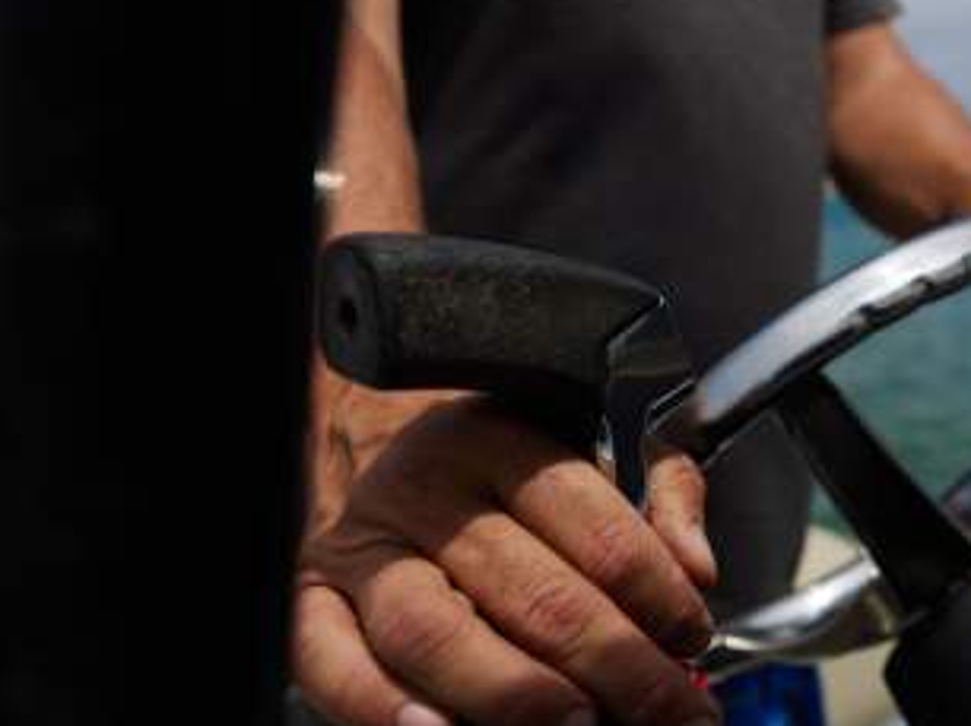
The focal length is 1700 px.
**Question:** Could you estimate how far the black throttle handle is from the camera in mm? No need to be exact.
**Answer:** 543

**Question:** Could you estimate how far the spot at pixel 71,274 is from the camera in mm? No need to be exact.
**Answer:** 382

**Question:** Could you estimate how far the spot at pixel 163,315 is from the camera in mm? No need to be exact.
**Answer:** 387

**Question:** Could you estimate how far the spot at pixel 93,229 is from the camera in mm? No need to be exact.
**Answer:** 381

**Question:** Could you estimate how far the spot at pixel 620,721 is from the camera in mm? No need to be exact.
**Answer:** 579

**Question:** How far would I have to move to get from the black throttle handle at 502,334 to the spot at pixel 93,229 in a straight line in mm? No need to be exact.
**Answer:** 177

